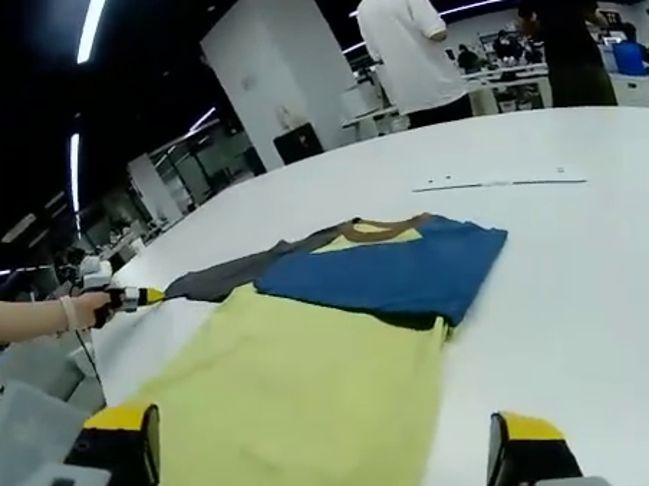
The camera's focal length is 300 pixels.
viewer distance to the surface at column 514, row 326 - 0.191 meters.
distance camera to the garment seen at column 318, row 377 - 0.231 meters.
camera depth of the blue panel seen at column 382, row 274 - 0.316 meters.
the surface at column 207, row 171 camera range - 5.014 meters.
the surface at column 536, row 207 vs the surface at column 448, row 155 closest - The surface at column 536, row 207.
